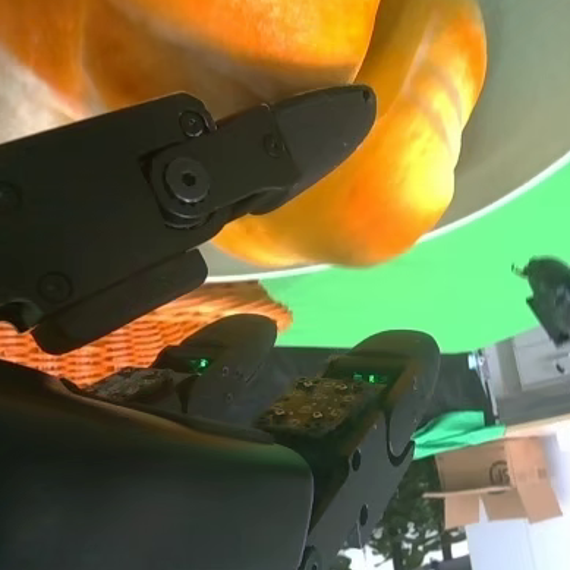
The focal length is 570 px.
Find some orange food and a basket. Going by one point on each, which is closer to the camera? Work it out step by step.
Orange food: at (409, 71), depth ≈ 13.5 cm
Basket: at (135, 345), depth ≈ 40.8 cm
Depths: 13.5 < 40.8
Closer to the camera: orange food
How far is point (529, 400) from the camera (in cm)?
212.3
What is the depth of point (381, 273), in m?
0.498
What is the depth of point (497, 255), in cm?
50.5
